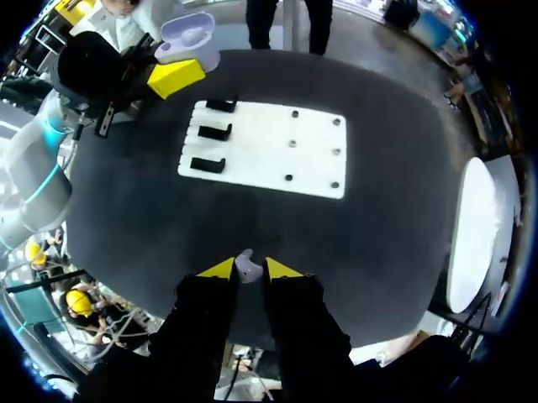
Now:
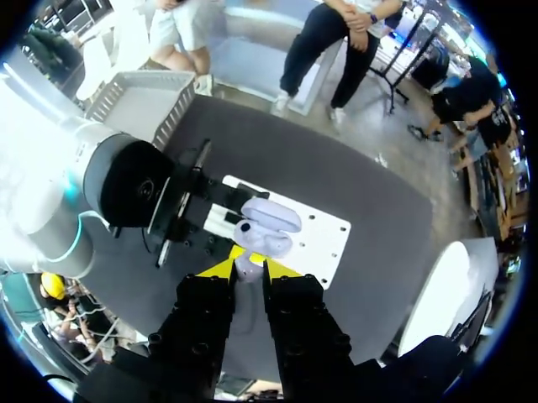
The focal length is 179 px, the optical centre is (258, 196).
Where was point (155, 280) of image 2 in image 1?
[141, 230]
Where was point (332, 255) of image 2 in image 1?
[334, 152]
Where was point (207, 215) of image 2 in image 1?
[184, 140]
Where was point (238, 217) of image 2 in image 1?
[212, 129]
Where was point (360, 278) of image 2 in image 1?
[379, 182]
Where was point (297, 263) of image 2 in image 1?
[292, 167]
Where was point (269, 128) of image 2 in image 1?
[235, 57]
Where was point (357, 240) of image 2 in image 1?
[360, 136]
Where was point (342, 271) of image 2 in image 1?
[354, 174]
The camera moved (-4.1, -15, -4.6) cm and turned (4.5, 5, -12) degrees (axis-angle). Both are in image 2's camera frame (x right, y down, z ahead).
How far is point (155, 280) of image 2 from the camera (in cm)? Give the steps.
Same point in image 1: (141, 230)
Lens distortion: too large to triangulate
Depth by eye ~ 32.0 cm
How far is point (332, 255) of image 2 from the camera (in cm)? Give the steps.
Same point in image 1: (334, 152)
Lens distortion: too large to triangulate
Depth by eye ~ 33.8 cm
